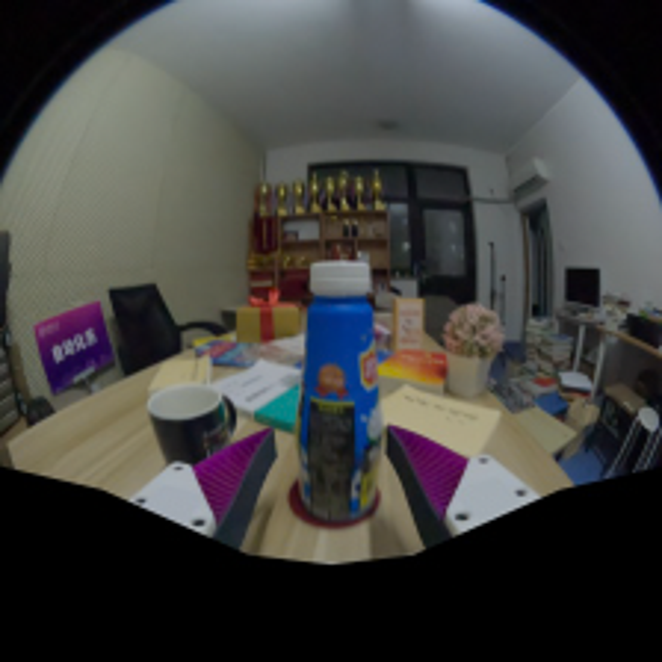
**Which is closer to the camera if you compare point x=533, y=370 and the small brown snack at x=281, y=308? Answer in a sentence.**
This photo doesn't show any small brown snack.

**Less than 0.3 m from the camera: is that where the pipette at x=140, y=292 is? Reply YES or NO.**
No pipette in view, so I can't say.

**Is the gap between the camera and the white cup at x=465, y=376 smaller than 0.19 m? Reply YES or NO.**
NO

